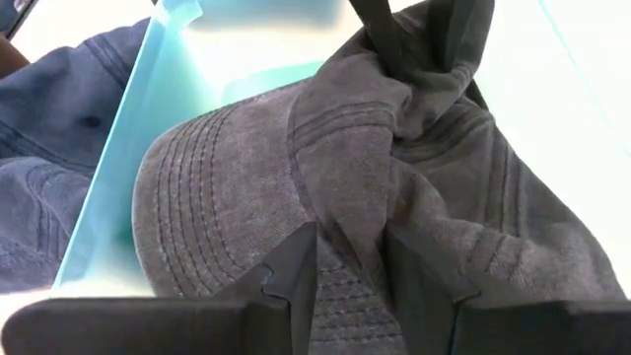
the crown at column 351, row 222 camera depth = 9.9 cm
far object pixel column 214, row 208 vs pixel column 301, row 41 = Pixel column 301, row 41
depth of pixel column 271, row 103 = 13.6 cm
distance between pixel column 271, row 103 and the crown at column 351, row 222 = 6.6 cm
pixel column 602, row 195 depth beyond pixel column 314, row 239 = 4.6 cm
